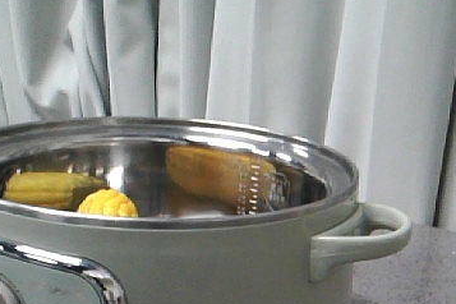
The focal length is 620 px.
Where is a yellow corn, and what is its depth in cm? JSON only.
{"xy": [109, 202], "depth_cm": 40.9}
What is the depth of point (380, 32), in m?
0.676
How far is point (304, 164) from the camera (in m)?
0.431
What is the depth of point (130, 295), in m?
0.275
